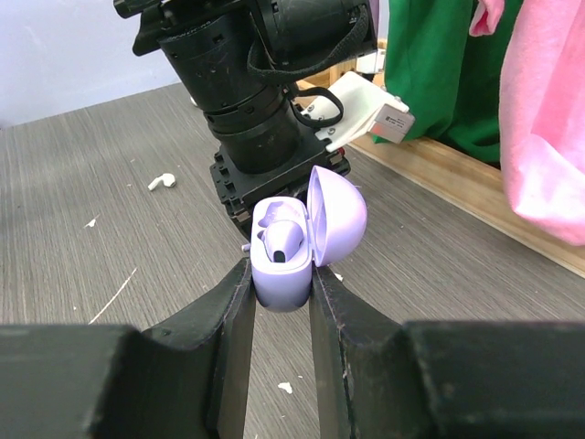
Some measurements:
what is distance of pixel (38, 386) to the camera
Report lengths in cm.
3.1
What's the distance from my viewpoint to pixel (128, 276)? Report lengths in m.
0.333
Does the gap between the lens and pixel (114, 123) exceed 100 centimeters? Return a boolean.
false
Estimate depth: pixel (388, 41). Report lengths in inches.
12.7
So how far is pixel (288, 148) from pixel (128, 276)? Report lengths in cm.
19.8
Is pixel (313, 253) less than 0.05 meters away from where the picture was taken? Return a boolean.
false
